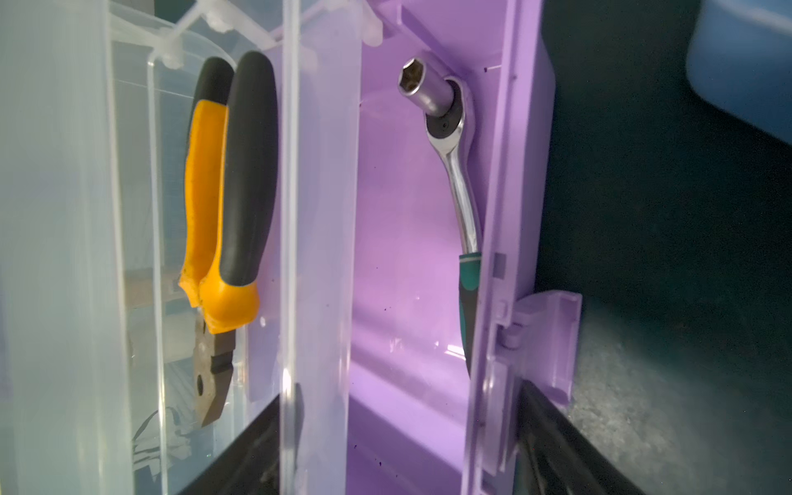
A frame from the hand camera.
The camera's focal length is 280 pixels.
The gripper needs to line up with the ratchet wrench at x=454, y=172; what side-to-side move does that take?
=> 2.7 cm right.
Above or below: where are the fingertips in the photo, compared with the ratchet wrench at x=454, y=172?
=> Below.
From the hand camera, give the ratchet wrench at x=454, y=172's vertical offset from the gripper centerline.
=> 5.6 cm up.
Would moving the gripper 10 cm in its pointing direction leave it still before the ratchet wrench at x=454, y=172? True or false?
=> False.
